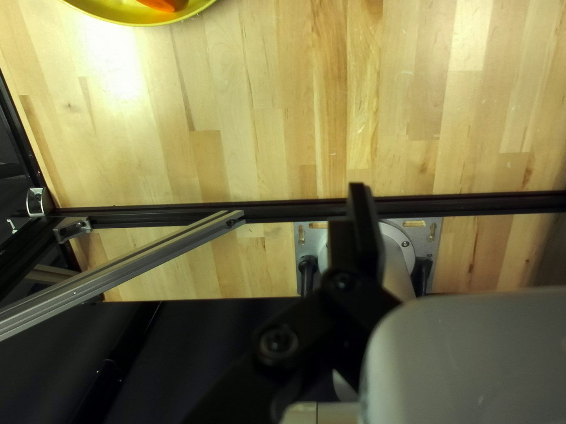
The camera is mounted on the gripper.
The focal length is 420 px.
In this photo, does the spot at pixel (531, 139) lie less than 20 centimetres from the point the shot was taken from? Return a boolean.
False
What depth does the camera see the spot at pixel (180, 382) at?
75.0 centimetres
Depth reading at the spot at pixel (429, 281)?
55.8 centimetres
